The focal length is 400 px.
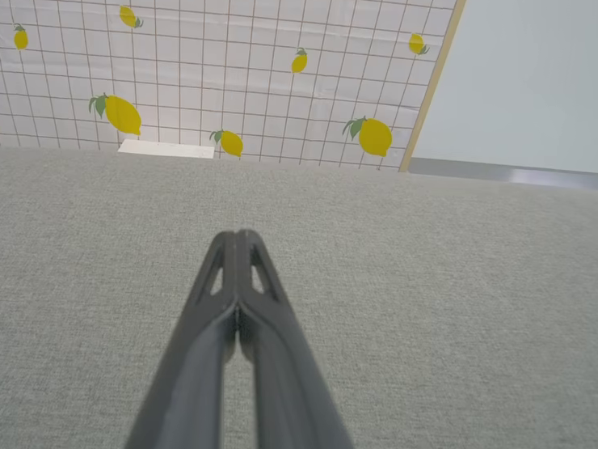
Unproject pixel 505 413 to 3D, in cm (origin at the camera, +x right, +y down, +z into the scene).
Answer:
(10.6, 9.8, 22.5)

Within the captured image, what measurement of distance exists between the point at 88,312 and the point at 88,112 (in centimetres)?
77.9

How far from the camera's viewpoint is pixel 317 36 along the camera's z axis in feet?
2.676

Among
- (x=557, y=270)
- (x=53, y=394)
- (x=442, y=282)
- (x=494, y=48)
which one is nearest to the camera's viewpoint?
(x=53, y=394)

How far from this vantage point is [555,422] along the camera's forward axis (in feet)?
0.744

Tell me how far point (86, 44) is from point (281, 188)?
0.660 metres

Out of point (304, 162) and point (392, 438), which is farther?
point (304, 162)

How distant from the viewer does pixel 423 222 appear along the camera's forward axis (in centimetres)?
36.8

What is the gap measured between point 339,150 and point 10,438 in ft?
2.929

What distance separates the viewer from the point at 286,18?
0.785m

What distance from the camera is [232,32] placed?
784mm

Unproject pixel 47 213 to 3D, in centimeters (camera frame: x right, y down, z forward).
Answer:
(-20.2, -0.8, 28.6)

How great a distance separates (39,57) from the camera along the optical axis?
0.746 metres

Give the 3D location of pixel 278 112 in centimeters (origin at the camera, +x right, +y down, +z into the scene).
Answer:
(-4.7, -25.8, 89.8)

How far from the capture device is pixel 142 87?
0.819 meters

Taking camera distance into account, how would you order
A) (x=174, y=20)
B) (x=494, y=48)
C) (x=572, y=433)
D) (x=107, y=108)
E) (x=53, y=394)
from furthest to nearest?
(x=494, y=48) → (x=107, y=108) → (x=174, y=20) → (x=572, y=433) → (x=53, y=394)

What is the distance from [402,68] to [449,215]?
1.956 feet

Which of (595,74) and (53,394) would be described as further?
(595,74)

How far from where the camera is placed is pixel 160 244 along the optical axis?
0.278 meters

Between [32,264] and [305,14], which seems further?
[305,14]

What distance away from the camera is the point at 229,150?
3.024 ft

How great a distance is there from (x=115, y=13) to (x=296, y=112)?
1.432ft

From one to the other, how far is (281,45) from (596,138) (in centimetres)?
100.9
